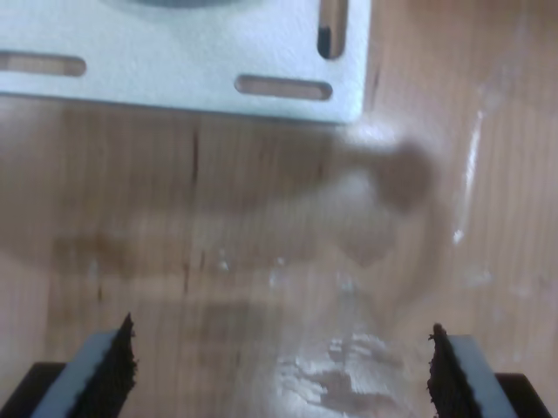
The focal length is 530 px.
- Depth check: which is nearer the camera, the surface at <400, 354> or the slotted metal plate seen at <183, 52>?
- The slotted metal plate seen at <183, 52>
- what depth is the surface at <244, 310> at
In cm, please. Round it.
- 17 centimetres
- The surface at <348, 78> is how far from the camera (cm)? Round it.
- 16 centimetres
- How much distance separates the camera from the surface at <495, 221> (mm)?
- 183 millimetres
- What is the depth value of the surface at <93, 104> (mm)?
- 159 millimetres
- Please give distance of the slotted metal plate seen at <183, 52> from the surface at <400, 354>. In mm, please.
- 122 millimetres
